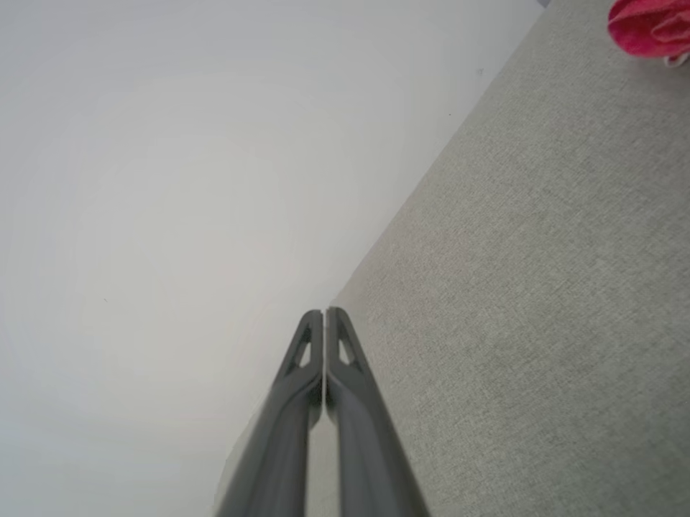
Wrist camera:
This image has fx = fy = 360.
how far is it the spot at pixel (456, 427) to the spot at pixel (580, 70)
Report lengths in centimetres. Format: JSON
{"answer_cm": 24.5}
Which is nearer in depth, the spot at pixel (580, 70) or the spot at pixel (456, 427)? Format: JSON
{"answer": "spot at pixel (456, 427)"}
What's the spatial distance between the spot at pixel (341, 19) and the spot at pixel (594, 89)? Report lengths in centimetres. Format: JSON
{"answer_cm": 33.2}
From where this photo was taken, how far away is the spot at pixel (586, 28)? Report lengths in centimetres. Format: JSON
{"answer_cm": 26.0}
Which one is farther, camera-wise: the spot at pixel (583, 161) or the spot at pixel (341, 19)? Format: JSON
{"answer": "spot at pixel (341, 19)"}
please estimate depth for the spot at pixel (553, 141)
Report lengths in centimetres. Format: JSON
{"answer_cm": 23.6}
